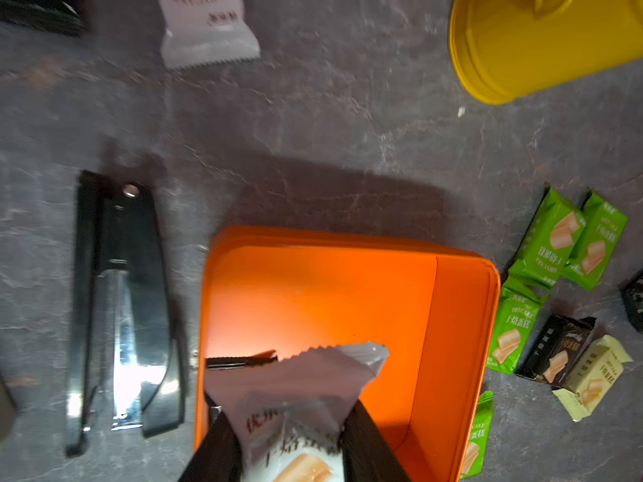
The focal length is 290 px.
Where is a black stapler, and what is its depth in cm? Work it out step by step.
Location: (119, 275)
Edge pixels: (124, 429), (132, 183)
Apparent size = √((132 − 124)² + (429 − 183)²) = 246 px
True size ≈ 13.7 cm
Depth = focal length × true size / apparent size = 290 × 13.7 / 246 = 16.2 cm
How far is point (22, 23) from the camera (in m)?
0.144
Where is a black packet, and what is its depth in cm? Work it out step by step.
Location: (565, 333)
Edge pixels: (538, 381), (575, 319)
Apparent size = √((575 − 538)² + (381 − 319)²) = 72 px
True size ≈ 6.6 cm
Depth = focal length × true size / apparent size = 290 × 6.6 / 72 = 26.6 cm
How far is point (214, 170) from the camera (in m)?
0.183
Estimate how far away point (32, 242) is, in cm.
16.4
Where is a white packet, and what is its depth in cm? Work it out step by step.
Location: (209, 36)
Edge pixels: (165, 34), (252, 32)
Apparent size = √((252 − 165)² + (34 − 32)²) = 87 px
True size ≈ 4.7 cm
Depth = focal length × true size / apparent size = 290 × 4.7 / 87 = 15.7 cm
